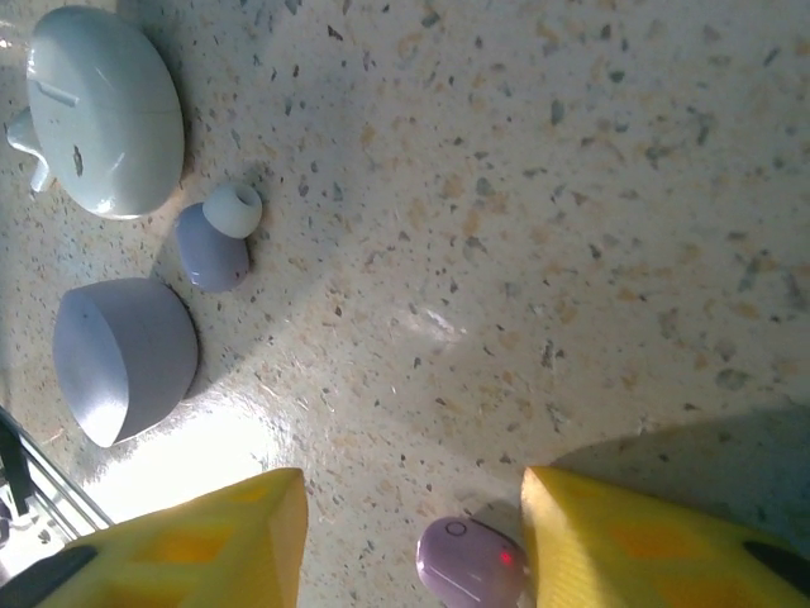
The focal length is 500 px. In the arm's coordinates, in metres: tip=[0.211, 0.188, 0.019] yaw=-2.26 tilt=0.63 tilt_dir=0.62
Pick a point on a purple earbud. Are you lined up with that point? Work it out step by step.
Purple earbud: at (471, 565)
Spot straight below the gripper: (447, 462)
Gap right in the image ≈ 0.012 m
Gap up in the image ≈ -0.012 m
Image right, in the arm's axes = (cos(yaw), sin(yaw)) = (cos(-2.26), sin(-2.26)) = (-0.636, -0.772)
Image up, in the arm's axes = (-sin(yaw), cos(yaw)) = (0.772, -0.636)
Move = gap right · image right + gap up · image up = 0.012 · (-0.636, -0.772) + (-0.012) · (0.772, -0.636) = (-0.017, -0.002) m
Goal = tip + move = (0.211, 0.188) + (-0.017, -0.002) = (0.194, 0.186) m
Length of the move = √((-0.017)² + (-0.002)²) = 0.017 m
Lined up (within 0.02 m)? 0.017 < 0.02, so yes
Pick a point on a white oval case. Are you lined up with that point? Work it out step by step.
White oval case: at (104, 112)
Spot straight below the gripper: (447, 462)
Gap right in the image ≈ -0.077 m
Gap up in the image ≈ 0.071 m
Image right, in the arm's axes = (cos(yaw), sin(yaw)) = (cos(-2.26), sin(-2.26)) = (-0.636, -0.772)
Image up, in the arm's axes = (-sin(yaw), cos(yaw)) = (0.772, -0.636)
Move = gap right · image right + gap up · image up = -0.077 · (-0.636, -0.772) + 0.071 · (0.772, -0.636) = (0.104, 0.014) m
Goal = tip + move = (0.211, 0.188) + (0.104, 0.014) = (0.315, 0.202) m
Length of the move = √(0.104² + 0.014²) = 0.105 m
Lined up (within 0.02 m)? 0.105 ≥ 0.02, so no
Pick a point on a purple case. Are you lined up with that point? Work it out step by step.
Purple case: at (123, 357)
Spot straight below the gripper: (447, 462)
Gap right in the image ≈ -0.086 m
Gap up in the image ≈ 0.011 m
Image right, in the arm's axes = (cos(yaw), sin(yaw)) = (cos(-2.26), sin(-2.26)) = (-0.636, -0.772)
Image up, in the arm's axes = (-sin(yaw), cos(yaw)) = (0.772, -0.636)
Move = gap right · image right + gap up · image up = -0.086 · (-0.636, -0.772) + 0.011 · (0.772, -0.636) = (0.063, 0.059) m
Goal = tip + move = (0.211, 0.188) + (0.063, 0.059) = (0.274, 0.247) m
Length of the move = √(0.063² + 0.059²) = 0.086 m
Lined up (within 0.02 m)? 0.086 ≥ 0.02, so no
